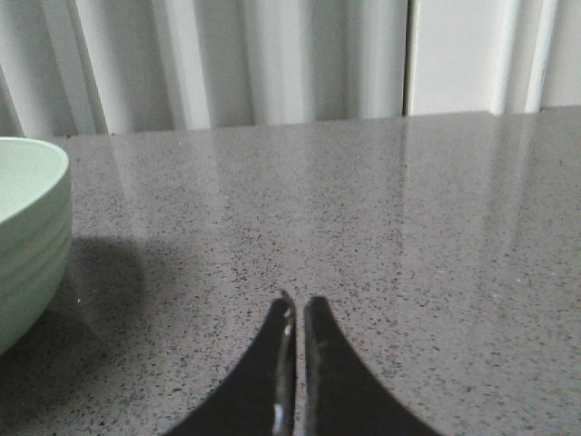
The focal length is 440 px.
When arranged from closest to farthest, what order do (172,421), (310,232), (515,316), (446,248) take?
(172,421)
(515,316)
(446,248)
(310,232)

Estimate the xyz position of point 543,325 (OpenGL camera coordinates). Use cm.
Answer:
(14.0, -6.6, -25.2)

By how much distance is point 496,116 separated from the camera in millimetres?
628

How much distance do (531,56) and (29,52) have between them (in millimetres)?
697

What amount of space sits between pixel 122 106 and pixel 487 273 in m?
0.566

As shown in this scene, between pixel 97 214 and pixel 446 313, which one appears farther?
pixel 97 214

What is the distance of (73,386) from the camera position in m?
0.231

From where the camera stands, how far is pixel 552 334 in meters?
0.245

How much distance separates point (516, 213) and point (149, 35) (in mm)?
532

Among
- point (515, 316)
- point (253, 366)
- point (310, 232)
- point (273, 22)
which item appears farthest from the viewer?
point (273, 22)

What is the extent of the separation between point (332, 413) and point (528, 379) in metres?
0.195

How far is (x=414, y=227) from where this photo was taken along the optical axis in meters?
0.360

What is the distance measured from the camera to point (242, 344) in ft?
0.826

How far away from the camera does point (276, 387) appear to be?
2.93 inches

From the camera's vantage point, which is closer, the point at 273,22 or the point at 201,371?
the point at 201,371

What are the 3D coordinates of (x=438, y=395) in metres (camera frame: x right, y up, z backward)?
(0.069, -0.089, -0.214)

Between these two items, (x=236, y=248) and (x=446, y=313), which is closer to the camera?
(x=446, y=313)

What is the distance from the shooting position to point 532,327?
0.251 meters

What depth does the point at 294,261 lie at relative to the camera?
1.068 feet

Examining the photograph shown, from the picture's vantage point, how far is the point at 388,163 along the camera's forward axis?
49.1 cm

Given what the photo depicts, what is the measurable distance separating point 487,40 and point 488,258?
412 millimetres

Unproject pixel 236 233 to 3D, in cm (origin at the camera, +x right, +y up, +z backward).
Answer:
(-4.8, -2.1, -36.7)

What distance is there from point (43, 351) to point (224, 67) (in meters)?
0.485
